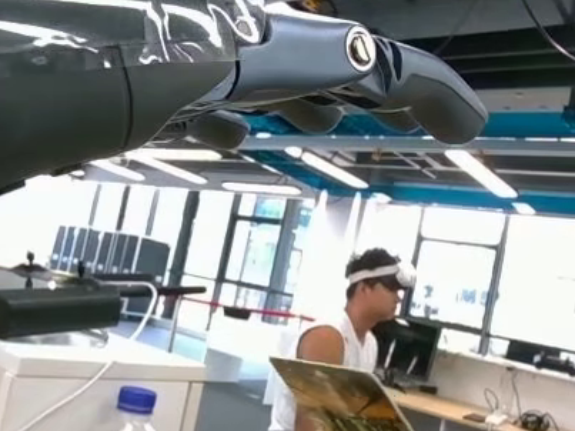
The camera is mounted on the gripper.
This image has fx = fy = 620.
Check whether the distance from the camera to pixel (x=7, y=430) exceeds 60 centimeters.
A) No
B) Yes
A
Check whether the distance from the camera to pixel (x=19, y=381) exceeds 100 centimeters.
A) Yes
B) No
B
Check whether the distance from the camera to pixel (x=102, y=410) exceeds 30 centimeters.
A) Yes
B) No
A
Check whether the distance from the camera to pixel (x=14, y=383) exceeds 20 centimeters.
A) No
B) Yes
B
